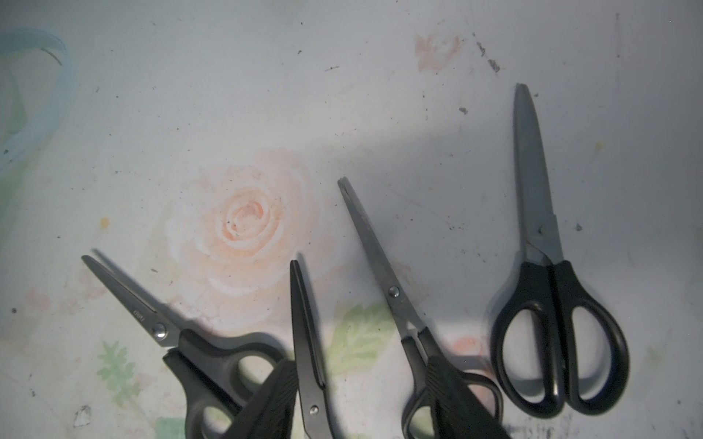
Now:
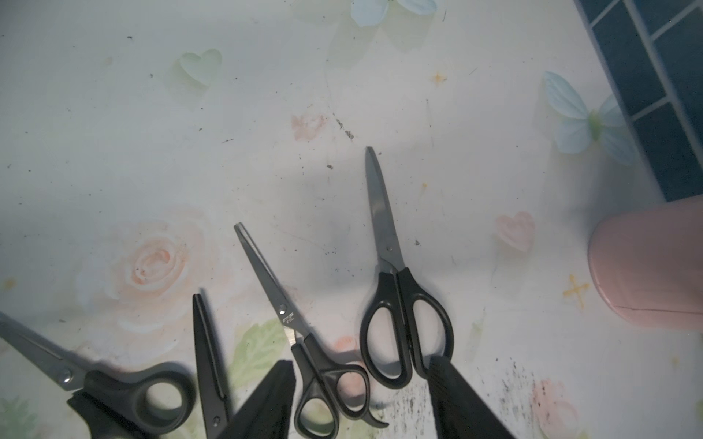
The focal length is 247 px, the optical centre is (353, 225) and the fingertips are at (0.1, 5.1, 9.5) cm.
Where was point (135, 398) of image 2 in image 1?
[228, 367]
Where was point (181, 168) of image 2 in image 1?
[276, 103]
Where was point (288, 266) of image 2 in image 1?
[401, 239]
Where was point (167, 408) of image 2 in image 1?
[259, 382]
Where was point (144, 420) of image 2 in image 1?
[237, 393]
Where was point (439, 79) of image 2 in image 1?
out of view
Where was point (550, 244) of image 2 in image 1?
out of view
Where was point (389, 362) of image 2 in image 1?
[523, 379]
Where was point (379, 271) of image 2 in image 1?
[522, 261]
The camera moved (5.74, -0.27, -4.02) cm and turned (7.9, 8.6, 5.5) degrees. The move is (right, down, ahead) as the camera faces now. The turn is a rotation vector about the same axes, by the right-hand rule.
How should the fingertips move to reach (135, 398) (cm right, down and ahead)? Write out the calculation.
In image 1: (228, 367)
Lens distortion: small
Without the rotation = (228, 367) rotated by (-7.9, -8.6, -5.5) degrees = (180, 450)
Parallax in y = 450 - 398 = 52 px
Pixels from centre = 450 - 225 = 225 px
Depth = (focal length * move down - pixels from centre * move ahead) / parallax = (247 * (-0.27) - 225 * (-4.02)) / 52 = (-66.69 - (-904.5)) / 52 = 837.81 / 52 = 16.1 cm
Right of the camera: about -14.3 cm
Down from the camera: about 10.6 cm
From the fingertips = (right, down, depth) - fingertips = (-14.3, 10.6, 16.1) - (0.1, 5.1, 9.5) = (-14.4, 5.5, 6.6) cm
Between the fingers? no
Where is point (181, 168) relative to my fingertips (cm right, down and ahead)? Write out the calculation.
In image 1: (276, 103)
Lens distortion: small
Without the rotation = (276, 103) rotated by (-7.9, -8.6, -5.5) degrees = (229, 146)
Parallax in x = 229 - 181 = 48 px
Pixels from centre = 229 - 353 = -124 px
Depth = (focal length * move right - pixels from centre * move ahead) / parallax = (247 * 5.74 - (-124) * (-4.02)) / 48 = (1417.78 - 498.48) / 48 = 919.3 / 48 = 19.2 cm
Right of the camera: about -13.4 cm
Down from the camera: about -4.1 cm
From the fingertips = (right, down, depth) - fingertips = (-13.4, -4.1, 19.2) - (0.1, 5.1, 9.5) = (-13.5, -9.2, 9.7) cm
Between the fingers? no
